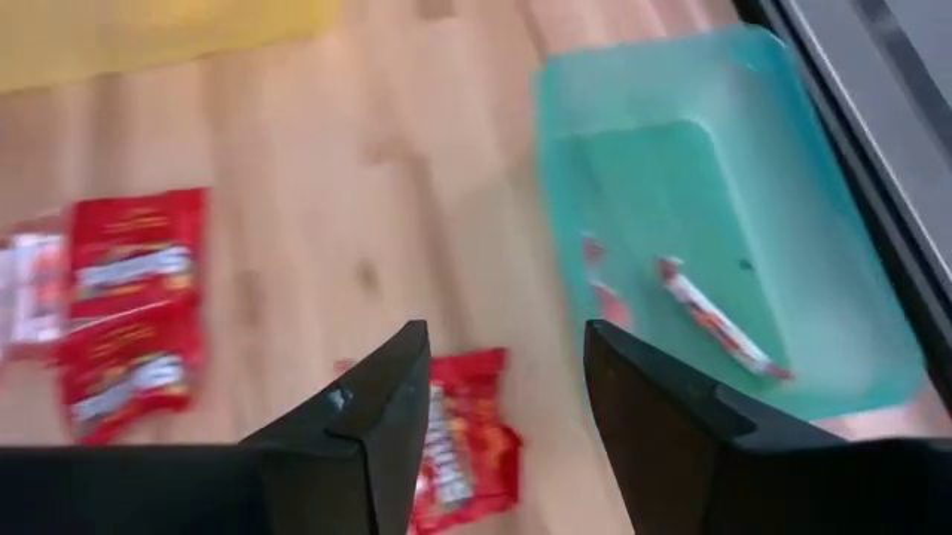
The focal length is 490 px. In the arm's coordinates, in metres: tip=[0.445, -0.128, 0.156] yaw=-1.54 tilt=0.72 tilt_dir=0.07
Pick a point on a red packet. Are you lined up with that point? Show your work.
Red packet: at (463, 440)
Spot straight below the gripper: (505, 405)
Error right in the image ≈ -0.022 m
Error up in the image ≈ -0.016 m
Image right, in the arm's axes = (cos(yaw), sin(yaw)) = (cos(-1.54), sin(-1.54)) = (0.031, -1.000)
Image up, in the arm's axes = (-sin(yaw), cos(yaw)) = (1.000, 0.031)
Move = error right · image right + error up · image up = -0.022 · (0.031, -1.000) + (-0.016) · (1.000, 0.031) = (-0.017, 0.022) m
Target = tip + move = (0.445, -0.128) + (-0.017, 0.022) = (0.428, -0.106) m
Length of the move = √((-0.017)² + 0.022²) = 0.028 m
Lined up (within 0.02 m)? 0.028 ≥ 0.02, so no
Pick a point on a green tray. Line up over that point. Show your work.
Green tray: at (714, 223)
Spot straight below the gripper: (505, 405)
Error right in the image ≈ 0.123 m
Error up in the image ≈ 0.101 m
Image right, in the arm's axes = (cos(yaw), sin(yaw)) = (cos(-1.54), sin(-1.54)) = (0.031, -1.000)
Image up, in the arm's axes = (-sin(yaw), cos(yaw)) = (1.000, 0.031)
Move = error right · image right + error up · image up = 0.123 · (0.031, -1.000) + 0.101 · (1.000, 0.031) = (0.105, -0.120) m
Target = tip + move = (0.445, -0.128) + (0.105, -0.120) = (0.550, -0.248) m
Length of the move = √(0.105² + (-0.120)²) = 0.159 m
Already lined up (within 0.02 m)? 0.159 ≥ 0.02, so no
